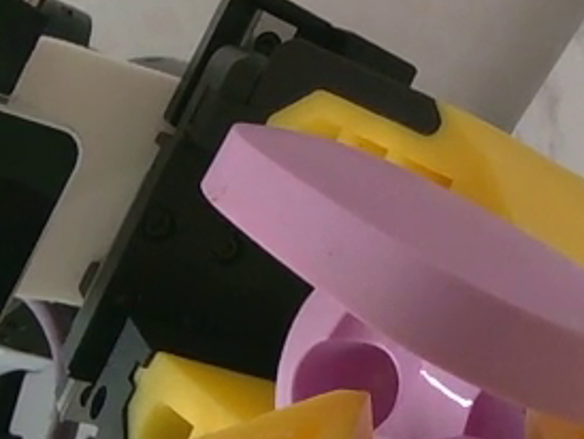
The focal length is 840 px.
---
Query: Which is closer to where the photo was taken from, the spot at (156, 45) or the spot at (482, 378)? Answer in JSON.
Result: {"answer": "spot at (482, 378)"}
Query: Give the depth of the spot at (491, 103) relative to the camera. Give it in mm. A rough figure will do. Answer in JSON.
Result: {"answer_mm": 775}
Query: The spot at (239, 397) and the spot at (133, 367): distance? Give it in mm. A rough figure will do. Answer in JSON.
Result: {"answer_mm": 22}
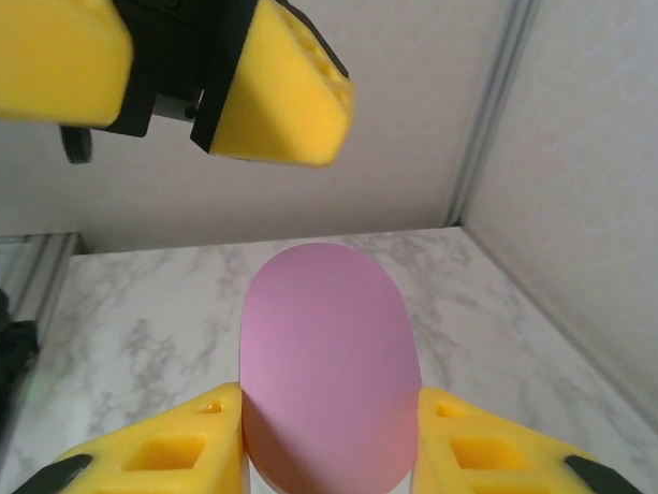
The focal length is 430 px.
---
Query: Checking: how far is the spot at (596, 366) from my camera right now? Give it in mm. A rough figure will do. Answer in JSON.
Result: {"answer_mm": 595}
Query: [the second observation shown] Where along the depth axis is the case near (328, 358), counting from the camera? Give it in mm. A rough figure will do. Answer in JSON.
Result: {"answer_mm": 91}
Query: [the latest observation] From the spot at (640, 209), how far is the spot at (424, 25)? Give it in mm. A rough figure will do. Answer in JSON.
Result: {"answer_mm": 410}
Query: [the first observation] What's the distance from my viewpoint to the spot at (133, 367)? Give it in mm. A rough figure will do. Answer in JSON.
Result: {"answer_mm": 159}
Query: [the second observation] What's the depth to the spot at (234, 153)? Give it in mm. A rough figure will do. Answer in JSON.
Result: {"answer_mm": 150}
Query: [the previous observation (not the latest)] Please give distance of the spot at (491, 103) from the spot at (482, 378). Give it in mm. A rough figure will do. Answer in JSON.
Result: {"answer_mm": 734}
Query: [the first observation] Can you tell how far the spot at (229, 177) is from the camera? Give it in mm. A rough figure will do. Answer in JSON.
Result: {"answer_mm": 94}
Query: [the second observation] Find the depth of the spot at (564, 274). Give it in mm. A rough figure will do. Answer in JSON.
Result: {"answer_mm": 662}
